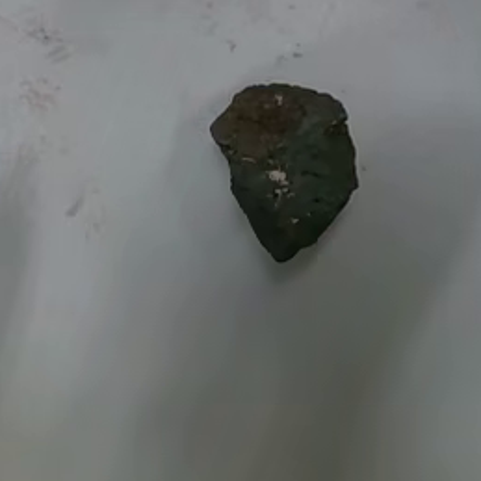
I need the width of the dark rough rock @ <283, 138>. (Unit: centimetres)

2.1 centimetres

